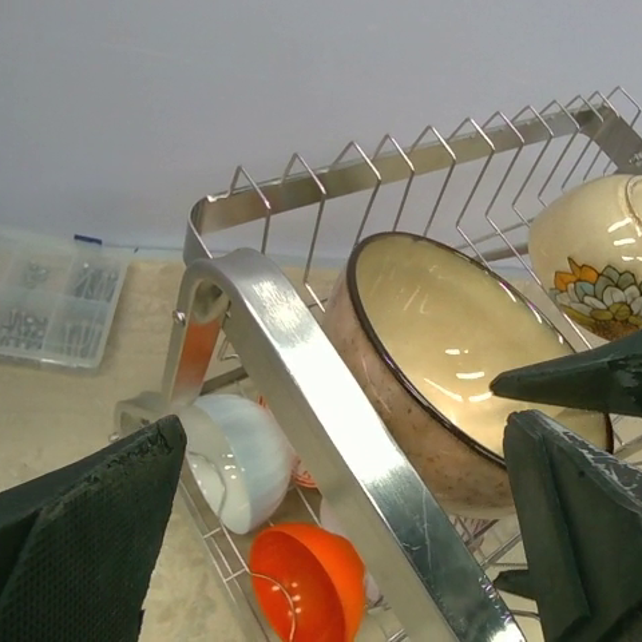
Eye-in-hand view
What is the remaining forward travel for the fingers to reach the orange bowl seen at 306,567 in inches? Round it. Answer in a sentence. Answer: Only counting the approach direction, the orange bowl seen at 306,567 is forward of the fingertip plane by 3 inches.
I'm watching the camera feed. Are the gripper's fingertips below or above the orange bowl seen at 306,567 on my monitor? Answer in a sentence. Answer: In the picture, the gripper's fingertips are above the orange bowl seen at 306,567.
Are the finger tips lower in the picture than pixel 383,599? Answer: No.
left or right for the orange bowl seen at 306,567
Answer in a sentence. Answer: In this image, the orange bowl seen at 306,567 sits on the gripper's left.
